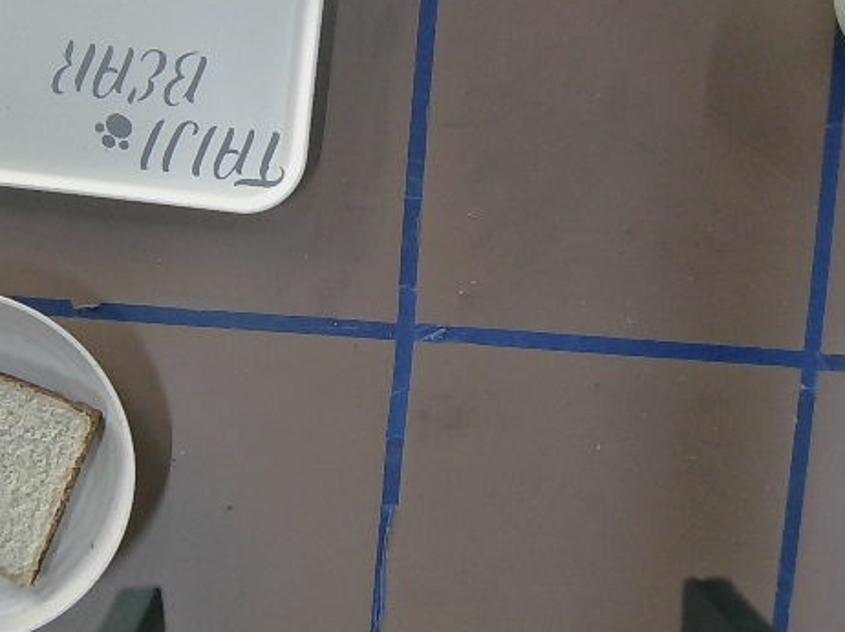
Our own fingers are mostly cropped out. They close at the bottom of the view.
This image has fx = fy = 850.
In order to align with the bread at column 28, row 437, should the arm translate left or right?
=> I'm going with left.
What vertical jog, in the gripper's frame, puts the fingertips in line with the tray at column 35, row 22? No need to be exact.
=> Go 18 centimetres up.
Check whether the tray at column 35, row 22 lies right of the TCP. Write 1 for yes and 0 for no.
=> 0
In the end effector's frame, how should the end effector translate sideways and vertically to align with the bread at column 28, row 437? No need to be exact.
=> Shift 19 centimetres left and 5 centimetres down.
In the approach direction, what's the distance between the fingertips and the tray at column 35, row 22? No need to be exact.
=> About 33 centimetres.
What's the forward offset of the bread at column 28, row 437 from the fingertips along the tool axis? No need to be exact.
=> About 30 centimetres.
